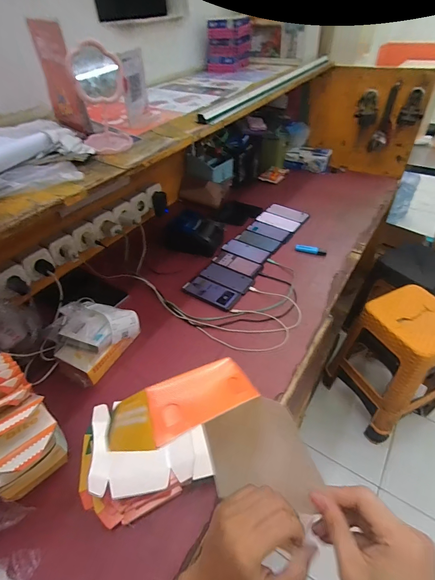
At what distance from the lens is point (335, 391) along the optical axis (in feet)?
5.061

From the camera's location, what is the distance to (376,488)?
128.7cm

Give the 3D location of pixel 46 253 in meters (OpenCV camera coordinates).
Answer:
(-0.509, -0.109, 0.929)

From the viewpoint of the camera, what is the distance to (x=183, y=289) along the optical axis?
0.956 m

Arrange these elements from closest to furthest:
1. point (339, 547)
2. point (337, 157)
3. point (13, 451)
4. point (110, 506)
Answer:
point (339, 547)
point (13, 451)
point (110, 506)
point (337, 157)

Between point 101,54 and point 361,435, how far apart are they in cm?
162.3

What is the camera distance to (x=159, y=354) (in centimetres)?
78.6

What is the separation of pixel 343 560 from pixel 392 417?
48.48 inches

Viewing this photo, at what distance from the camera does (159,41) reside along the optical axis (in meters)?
1.120

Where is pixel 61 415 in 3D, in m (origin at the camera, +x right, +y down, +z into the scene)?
(-0.353, 0.284, 0.707)

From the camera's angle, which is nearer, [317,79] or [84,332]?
[84,332]

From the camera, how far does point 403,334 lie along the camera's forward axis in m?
1.102

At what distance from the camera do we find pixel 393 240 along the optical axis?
6.046 ft

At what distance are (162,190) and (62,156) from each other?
66.7 centimetres

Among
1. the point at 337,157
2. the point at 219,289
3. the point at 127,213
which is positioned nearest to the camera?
the point at 219,289

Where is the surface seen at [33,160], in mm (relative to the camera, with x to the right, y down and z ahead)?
(-341, -240, 577)

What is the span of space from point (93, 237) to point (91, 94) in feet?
1.630

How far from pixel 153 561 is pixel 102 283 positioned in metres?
0.784

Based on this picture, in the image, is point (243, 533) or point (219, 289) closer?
point (243, 533)

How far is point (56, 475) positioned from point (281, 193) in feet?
4.386

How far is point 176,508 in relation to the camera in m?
0.568

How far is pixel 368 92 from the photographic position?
1.344 meters
